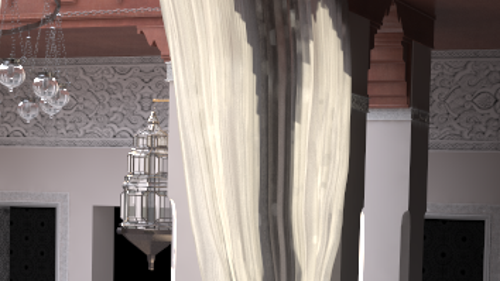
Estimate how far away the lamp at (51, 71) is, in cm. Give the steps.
Edges: (47, 26), (53, 117)
Physical span ≈ 32.5 cm
Span in the image = sqrt((53 - 47)^2 + (117 - 26)^2) = 91 px
Focal length ≈ 1250 px
Depth = focal length * physical span / span in the image = 1250 * 32.5 / 91 = 446.4 cm
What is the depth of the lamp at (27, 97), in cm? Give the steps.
Edges: (31, 31), (25, 123)
Physical span ≈ 35.1 cm
Span in the image = sqrt((31 - 25)^2 + (123 - 31)^2) = 92 px
Depth = focal length * physical span / span in the image = 1250 * 35.1 / 92 = 476.9 cm
